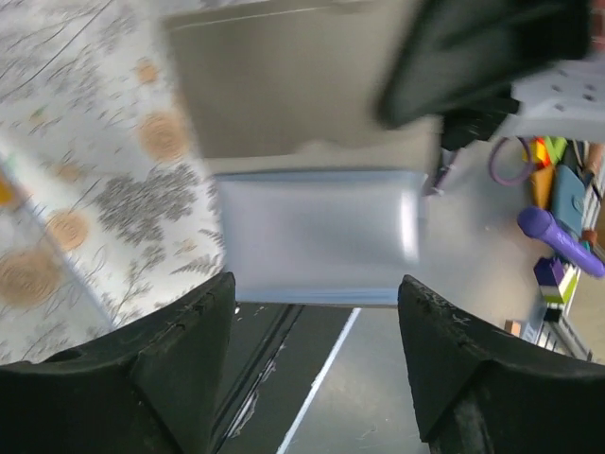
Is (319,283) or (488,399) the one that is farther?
(319,283)

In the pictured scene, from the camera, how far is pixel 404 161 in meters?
0.182

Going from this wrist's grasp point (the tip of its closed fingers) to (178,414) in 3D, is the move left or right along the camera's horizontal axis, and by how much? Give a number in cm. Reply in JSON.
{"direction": "left", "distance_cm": 3.2}

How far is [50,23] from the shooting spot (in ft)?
0.995

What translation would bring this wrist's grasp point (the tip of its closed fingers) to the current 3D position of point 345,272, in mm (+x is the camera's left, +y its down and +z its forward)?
(-17, 2, 48)

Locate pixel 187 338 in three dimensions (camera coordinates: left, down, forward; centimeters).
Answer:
(2.7, 2.6, 9.6)

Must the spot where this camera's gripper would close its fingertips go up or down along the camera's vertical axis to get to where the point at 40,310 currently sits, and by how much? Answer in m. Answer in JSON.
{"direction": "down", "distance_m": 0.039}

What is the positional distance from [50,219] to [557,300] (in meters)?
0.747

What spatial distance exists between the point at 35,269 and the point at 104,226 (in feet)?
0.176

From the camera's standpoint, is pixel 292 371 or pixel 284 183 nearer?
pixel 284 183

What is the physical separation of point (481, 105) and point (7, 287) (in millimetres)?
404

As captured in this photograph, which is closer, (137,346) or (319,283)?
(137,346)

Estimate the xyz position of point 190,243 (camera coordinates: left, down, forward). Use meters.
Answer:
(0.096, 0.014, 0.355)

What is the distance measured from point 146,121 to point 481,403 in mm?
333

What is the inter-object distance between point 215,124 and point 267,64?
0.105ft

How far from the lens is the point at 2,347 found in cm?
28.0

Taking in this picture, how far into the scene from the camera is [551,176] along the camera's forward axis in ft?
2.253

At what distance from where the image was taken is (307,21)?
141 mm

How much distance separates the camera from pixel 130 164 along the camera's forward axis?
0.330 metres

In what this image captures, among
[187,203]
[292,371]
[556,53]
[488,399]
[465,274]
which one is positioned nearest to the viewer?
[488,399]

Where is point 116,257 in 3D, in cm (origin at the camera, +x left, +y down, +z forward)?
(14.4, 2.4, 32.2)

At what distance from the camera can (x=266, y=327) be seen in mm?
392

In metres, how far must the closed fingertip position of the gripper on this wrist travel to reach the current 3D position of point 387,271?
0.058

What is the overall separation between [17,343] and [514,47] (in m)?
0.345

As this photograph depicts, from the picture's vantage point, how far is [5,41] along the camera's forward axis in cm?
28.8

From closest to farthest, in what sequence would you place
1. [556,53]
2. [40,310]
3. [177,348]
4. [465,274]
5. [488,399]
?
1. [488,399]
2. [177,348]
3. [556,53]
4. [40,310]
5. [465,274]

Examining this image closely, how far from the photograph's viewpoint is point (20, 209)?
0.947 ft
